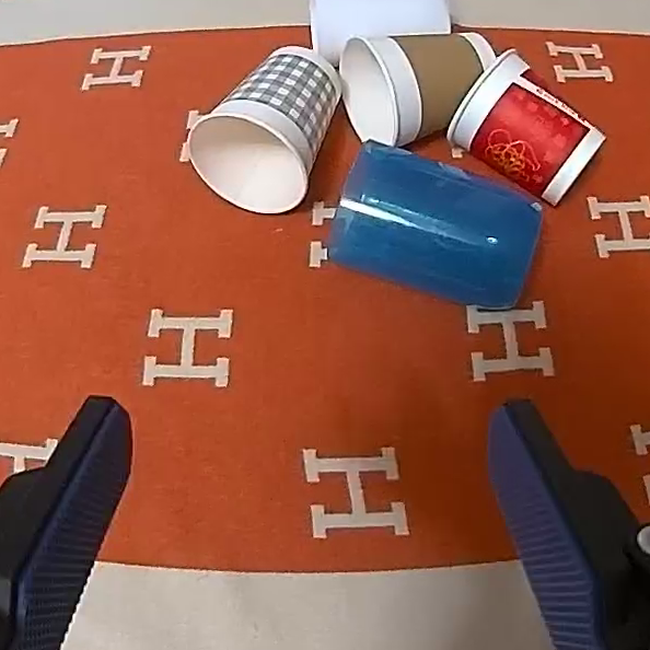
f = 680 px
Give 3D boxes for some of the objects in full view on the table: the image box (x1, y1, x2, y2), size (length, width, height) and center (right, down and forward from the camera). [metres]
blue plastic cup: [327, 142, 542, 309]; [0.105, 0.056, 0.067]; [0.060, -0.044, 0.358] m
checkered paper cup: [187, 46, 341, 213]; [0.093, 0.069, 0.071]; [-0.025, -0.112, 0.388] m

